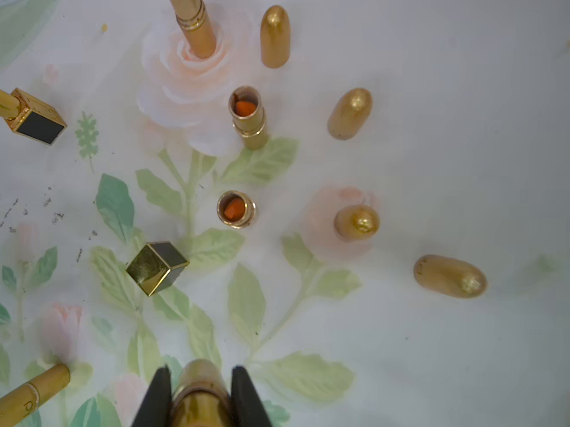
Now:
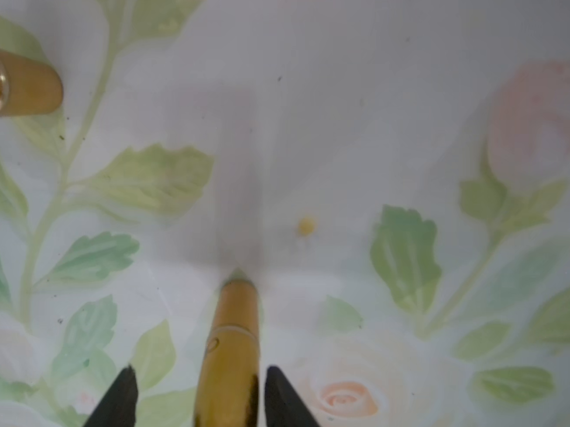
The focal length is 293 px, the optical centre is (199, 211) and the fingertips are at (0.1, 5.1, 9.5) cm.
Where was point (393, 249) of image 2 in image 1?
out of view
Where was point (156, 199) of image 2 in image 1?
[309, 389]
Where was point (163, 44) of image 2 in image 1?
[332, 301]
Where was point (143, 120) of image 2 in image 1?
[311, 338]
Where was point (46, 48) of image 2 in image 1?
[262, 286]
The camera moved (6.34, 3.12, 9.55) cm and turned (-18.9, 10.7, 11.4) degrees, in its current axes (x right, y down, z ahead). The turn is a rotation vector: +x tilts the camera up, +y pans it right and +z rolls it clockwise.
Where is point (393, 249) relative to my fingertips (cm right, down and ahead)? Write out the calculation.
In image 1: out of view, so can't triangulate
Depth ≈ 12.7 cm
Right of the camera = (x - centre x) · depth / focal length = (393 - 199) · 12.7 / 293 = 8.4 cm
Down from the camera = (y - centre y) · depth / focal length = (249 - 211) · 12.7 / 293 = 1.6 cm
From the fingertips = (right, down, depth) - fingertips = (8.4, 1.6, 12.7) - (0.1, 5.1, 9.5) = (8.3, -3.5, 3.2) cm
Is that point where the fingertips would close? no
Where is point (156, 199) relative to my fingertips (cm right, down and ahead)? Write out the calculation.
In image 1: (309, 389)
Lens distortion: small
Corrected for the turn = (309, 389) rotated by (18.9, -10.7, -11.4) degrees = (260, 255)
Parallax in x = 260 - 156 = 104 px
Pixels from centre = 260 - 199 = 61 px
Depth = (focal length · move right - pixels from centre · move ahead) / parallax = (293 · 6.34 - 61 · 9.55) / 104 = (1857.62 - 582.55) / 104 = 1275.07 / 104 = 12.3 cm
Right of the camera = (x - centre x) · depth / focal length = (156 - 199) · 12.3 / 293 = -1.8 cm
Down from the camera = (y - centre y) · depth / focal length = (199 - 211) · 12.3 / 293 = -0.5 cm
From the fingertips = (right, down, depth) - fingertips = (-1.8, -0.5, 12.3) - (0.1, 5.1, 9.5) = (-1.9, -5.6, 2.8) cm
Is that point where the fingertips would close? no
